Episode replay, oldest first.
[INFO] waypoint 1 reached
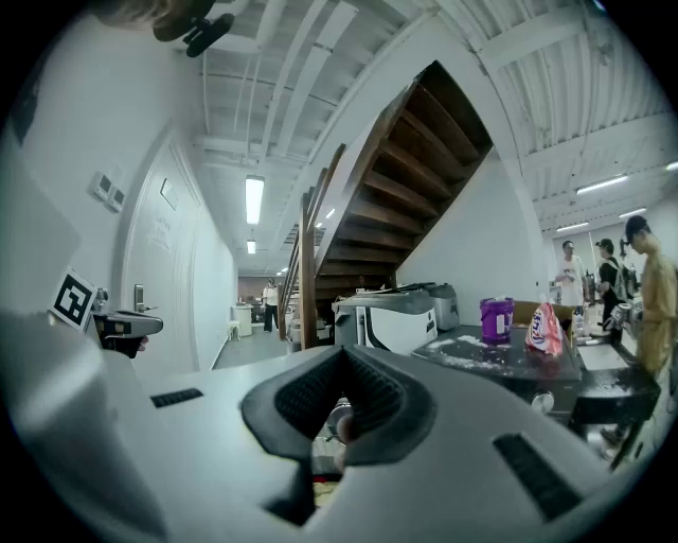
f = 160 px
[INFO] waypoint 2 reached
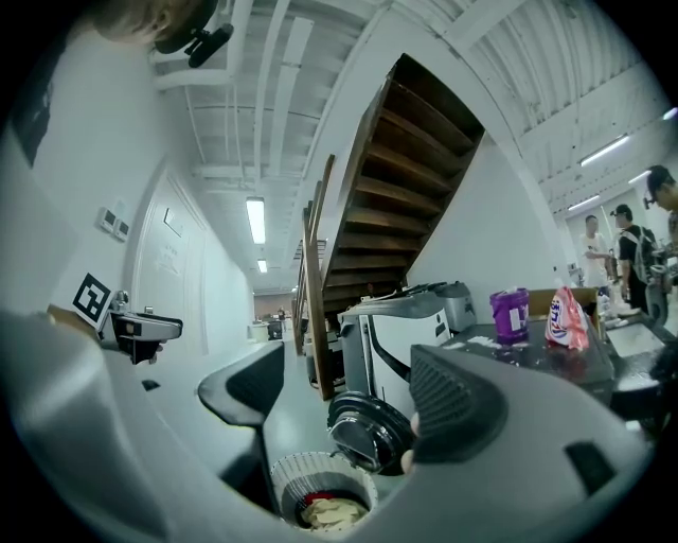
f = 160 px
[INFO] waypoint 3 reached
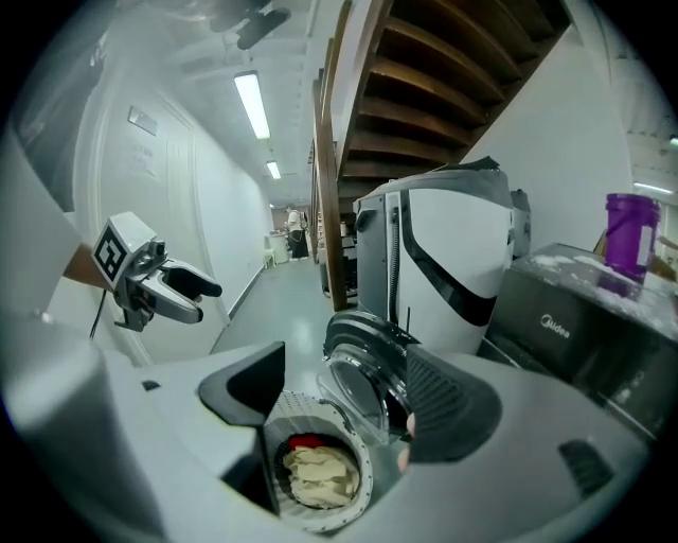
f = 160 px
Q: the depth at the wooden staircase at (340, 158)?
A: 1.1 metres
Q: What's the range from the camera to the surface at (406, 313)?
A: 0.6 metres
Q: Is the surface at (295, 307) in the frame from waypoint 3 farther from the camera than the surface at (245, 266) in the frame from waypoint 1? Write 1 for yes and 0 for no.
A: 0
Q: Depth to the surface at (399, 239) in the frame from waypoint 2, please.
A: 1.8 metres
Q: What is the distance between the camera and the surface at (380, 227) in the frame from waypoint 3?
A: 0.6 metres
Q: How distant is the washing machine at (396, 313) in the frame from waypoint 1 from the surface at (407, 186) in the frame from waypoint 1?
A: 1.2 metres
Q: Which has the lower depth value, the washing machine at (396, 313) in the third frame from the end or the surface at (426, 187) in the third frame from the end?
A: the washing machine at (396, 313) in the third frame from the end
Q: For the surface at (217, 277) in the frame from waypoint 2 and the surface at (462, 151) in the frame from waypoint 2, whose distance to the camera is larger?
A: the surface at (217, 277) in the frame from waypoint 2
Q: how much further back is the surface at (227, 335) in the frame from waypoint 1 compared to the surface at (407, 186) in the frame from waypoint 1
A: 1.6 metres
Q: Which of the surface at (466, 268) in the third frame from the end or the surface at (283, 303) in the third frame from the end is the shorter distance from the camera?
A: the surface at (466, 268) in the third frame from the end
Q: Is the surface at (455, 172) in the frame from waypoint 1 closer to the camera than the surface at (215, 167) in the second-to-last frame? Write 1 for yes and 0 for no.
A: 0
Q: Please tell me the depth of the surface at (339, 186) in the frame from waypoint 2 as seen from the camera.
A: 1.5 metres
